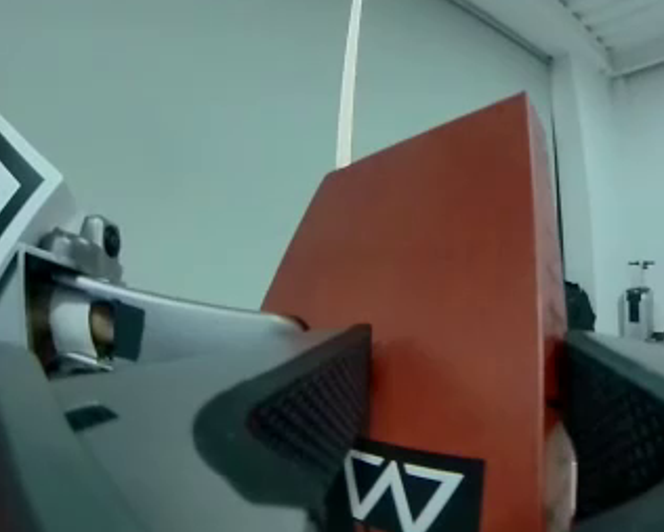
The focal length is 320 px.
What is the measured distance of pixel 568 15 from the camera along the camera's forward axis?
1388 mm

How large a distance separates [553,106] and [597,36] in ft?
3.07

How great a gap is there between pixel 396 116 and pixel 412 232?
1.33 meters

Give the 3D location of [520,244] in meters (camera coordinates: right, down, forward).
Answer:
(0.057, -0.004, 0.088)

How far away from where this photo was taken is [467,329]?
94 mm

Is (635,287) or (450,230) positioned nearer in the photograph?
(450,230)

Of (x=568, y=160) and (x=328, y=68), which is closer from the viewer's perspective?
(x=328, y=68)

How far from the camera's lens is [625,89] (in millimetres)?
1779

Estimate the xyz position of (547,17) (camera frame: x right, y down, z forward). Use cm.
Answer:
(132.8, -164.3, 132.7)

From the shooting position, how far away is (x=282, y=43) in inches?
42.20

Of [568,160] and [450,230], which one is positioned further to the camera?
[568,160]

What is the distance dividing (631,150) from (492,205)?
10.805 ft

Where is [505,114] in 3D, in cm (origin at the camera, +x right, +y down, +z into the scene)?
(6.5, -5.8, 10.0)

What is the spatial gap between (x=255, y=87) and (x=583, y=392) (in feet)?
4.08

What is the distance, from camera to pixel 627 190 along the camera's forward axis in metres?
1.98

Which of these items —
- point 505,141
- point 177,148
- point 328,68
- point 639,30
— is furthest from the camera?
point 639,30

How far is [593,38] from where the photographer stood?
5.068 feet

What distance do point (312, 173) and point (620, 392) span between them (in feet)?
3.89

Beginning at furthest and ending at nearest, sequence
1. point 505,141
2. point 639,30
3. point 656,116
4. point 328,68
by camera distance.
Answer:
point 656,116 → point 639,30 → point 328,68 → point 505,141

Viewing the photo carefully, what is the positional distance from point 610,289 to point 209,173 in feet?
8.65

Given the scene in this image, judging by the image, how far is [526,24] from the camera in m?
1.43

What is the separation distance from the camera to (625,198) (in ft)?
6.40

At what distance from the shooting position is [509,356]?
0.265 feet
